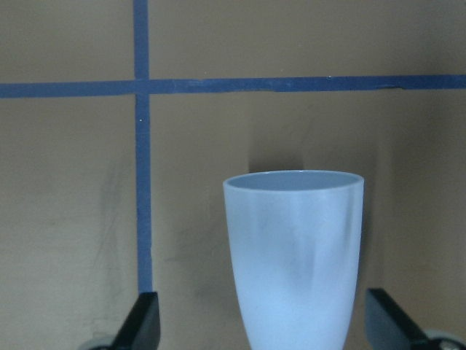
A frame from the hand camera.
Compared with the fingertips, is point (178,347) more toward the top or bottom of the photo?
Point (178,347) is closer to the bottom edge than the fingertips.
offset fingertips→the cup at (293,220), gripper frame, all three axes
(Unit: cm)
Move 1.7 centimetres to the right, 3.6 centimetres up and 0.8 centimetres forward.
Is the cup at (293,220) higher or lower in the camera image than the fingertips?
The cup at (293,220) is higher in the camera image.
